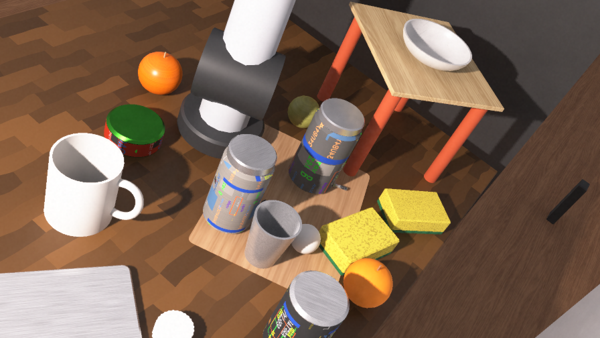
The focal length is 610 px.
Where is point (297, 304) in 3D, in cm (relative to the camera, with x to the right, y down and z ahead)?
(-0.3, 15.1, 68.2)

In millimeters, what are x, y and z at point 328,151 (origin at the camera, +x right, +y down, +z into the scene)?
(42, -26, 903)

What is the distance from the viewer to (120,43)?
1.066 metres

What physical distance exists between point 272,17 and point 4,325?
0.504 m

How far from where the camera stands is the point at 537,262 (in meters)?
2.318

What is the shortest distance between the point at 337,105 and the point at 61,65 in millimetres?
449

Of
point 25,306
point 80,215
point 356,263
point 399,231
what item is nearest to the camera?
point 25,306

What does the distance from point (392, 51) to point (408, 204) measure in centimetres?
24.7

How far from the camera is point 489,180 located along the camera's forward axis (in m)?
1.171

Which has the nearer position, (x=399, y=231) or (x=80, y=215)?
(x=80, y=215)

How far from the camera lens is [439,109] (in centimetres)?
137.4

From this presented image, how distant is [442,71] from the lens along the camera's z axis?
0.988 meters

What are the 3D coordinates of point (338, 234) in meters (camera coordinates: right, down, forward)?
(0.056, 0.095, 0.884)

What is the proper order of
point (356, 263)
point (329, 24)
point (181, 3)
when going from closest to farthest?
point (356, 263) < point (181, 3) < point (329, 24)

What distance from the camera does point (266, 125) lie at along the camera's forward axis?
105.1 centimetres

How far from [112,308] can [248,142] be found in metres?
0.263

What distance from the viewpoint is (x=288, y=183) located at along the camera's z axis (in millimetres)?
971

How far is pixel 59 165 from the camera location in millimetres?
771

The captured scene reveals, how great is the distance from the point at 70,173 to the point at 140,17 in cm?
44.8

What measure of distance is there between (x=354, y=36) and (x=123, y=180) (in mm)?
504

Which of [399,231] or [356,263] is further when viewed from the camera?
[399,231]

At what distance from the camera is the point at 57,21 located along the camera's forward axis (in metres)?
1.049
